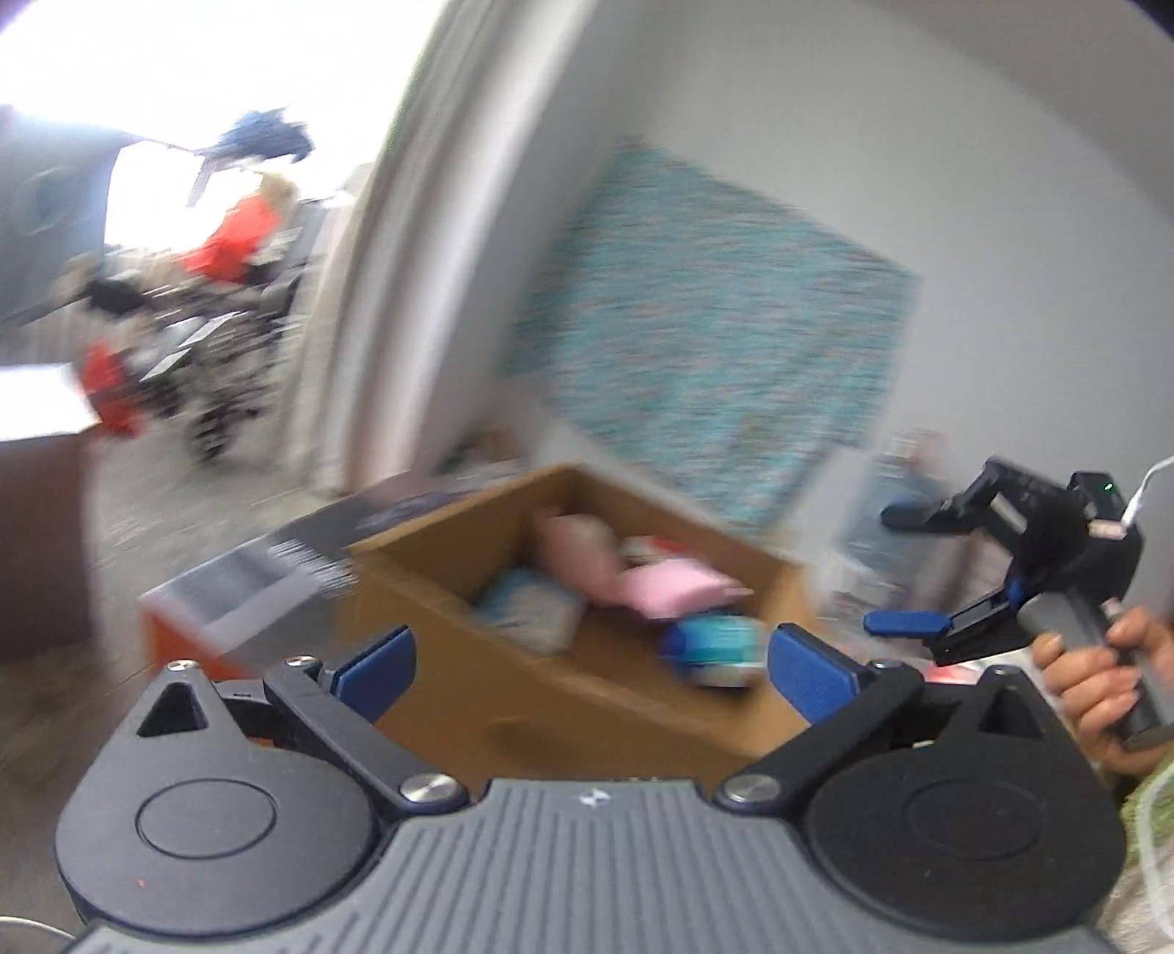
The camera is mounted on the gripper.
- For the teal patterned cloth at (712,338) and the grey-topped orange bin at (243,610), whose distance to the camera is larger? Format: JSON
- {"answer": "teal patterned cloth"}
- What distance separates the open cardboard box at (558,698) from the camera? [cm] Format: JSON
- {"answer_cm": 25.4}
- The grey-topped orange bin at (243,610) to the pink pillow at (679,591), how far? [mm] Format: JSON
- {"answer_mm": 399}
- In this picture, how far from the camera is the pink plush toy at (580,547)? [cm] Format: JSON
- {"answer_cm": 51.9}
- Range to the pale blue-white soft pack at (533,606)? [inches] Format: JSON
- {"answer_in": 19.0}
